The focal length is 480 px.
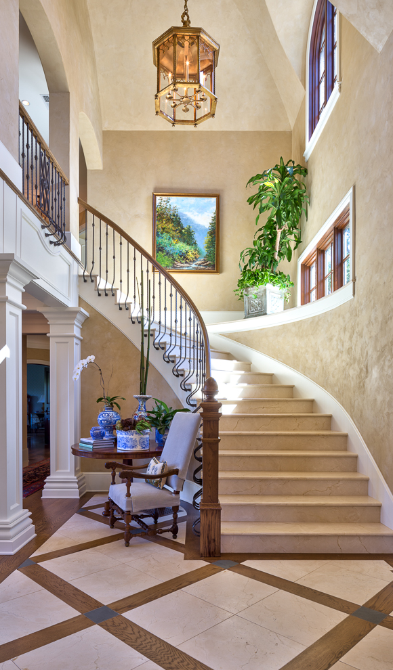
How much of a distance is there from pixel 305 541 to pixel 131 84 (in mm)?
7686

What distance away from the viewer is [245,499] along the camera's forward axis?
12.9ft

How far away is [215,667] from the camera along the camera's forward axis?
7.16ft

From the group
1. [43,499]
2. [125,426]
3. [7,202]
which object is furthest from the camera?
[43,499]

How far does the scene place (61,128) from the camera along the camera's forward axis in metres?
5.44

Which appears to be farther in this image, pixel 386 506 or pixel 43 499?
pixel 43 499

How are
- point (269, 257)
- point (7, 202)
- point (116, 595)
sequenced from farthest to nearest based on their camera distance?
point (269, 257) > point (7, 202) > point (116, 595)

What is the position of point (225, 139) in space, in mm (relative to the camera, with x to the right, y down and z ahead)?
(504, -3433, 8432)

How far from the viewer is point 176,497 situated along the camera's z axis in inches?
159

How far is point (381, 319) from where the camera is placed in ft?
13.0

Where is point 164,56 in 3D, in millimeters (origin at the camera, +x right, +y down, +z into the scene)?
(-302, -2617, 4517)

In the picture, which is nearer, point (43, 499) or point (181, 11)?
point (43, 499)

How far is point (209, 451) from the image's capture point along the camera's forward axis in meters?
3.61

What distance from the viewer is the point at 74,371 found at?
16.1 ft

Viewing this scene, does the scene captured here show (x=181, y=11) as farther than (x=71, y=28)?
Yes

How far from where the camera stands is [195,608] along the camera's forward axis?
108 inches

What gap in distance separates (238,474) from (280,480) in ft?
1.23

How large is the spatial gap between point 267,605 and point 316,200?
5.03 metres

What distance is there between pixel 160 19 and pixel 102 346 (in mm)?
5715

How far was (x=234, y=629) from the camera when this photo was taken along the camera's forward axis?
2517 mm

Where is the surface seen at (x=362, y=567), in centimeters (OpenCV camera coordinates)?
(115, 161, 336)

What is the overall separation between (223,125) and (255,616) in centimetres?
775

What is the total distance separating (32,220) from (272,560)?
3252 millimetres
